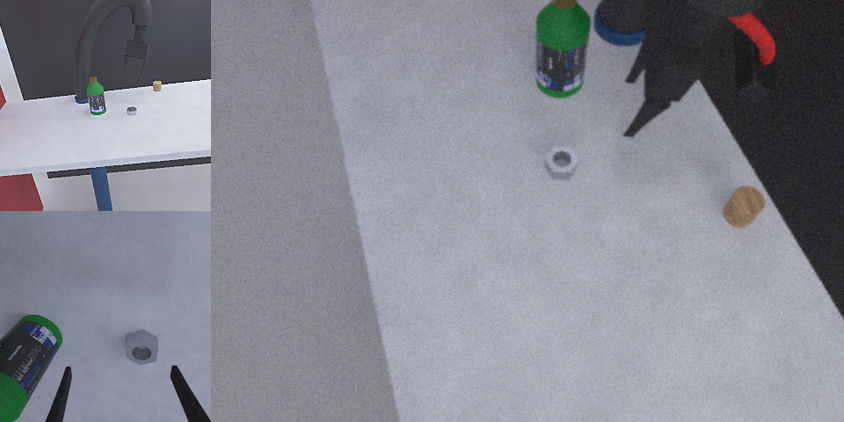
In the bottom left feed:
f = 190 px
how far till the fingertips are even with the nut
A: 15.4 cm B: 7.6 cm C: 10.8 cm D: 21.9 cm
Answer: C
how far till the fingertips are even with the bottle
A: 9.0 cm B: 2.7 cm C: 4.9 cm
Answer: C
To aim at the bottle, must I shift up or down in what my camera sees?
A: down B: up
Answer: A
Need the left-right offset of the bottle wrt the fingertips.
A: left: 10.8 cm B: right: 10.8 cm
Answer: A
